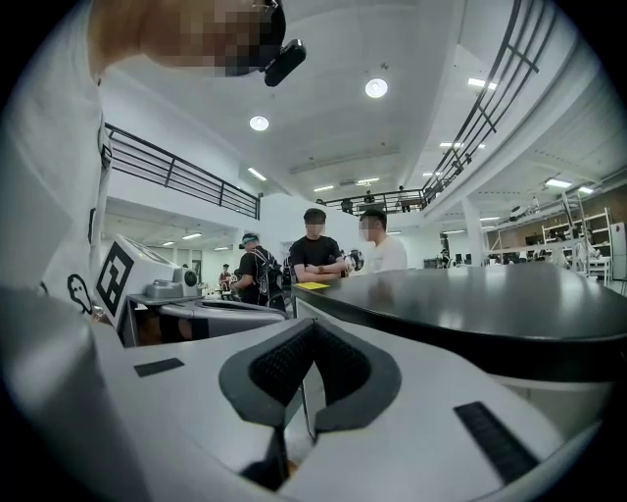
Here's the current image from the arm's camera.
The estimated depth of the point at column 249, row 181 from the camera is 4896mm.
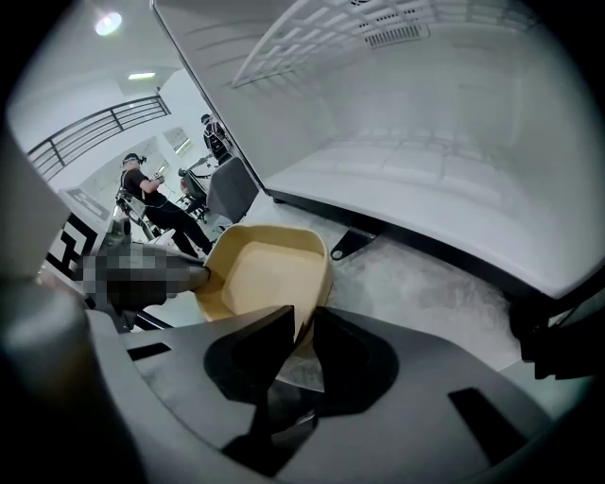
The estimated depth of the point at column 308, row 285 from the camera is 135mm.
